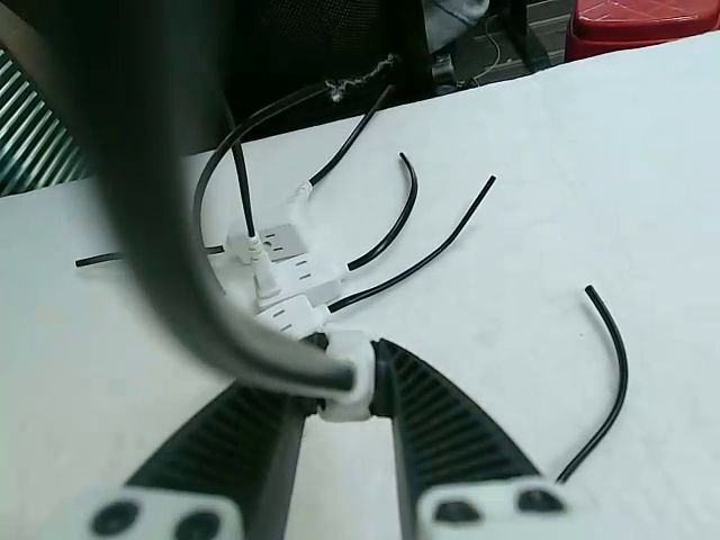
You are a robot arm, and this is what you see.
Checking: how far is the spot at (x=457, y=242) from my camera right now?
12.2 in
How far into the scene is the white plug near (x=358, y=380), counting from the camera?
4.6 in
Calculate the distance from the spot at (x=648, y=482) to the white plug near (x=358, y=380).
6.2 in
Find the depth of the spot at (x=648, y=482).
8.1 in
I want the depth gap: how far behind the spot at (x=417, y=155) is the spot at (x=290, y=19)?
4.9 in
What's the distance to the spot at (x=583, y=287) from the camera position?
10.5 in
Please report the distance between the lens and the spot at (x=262, y=302).
11.5 in
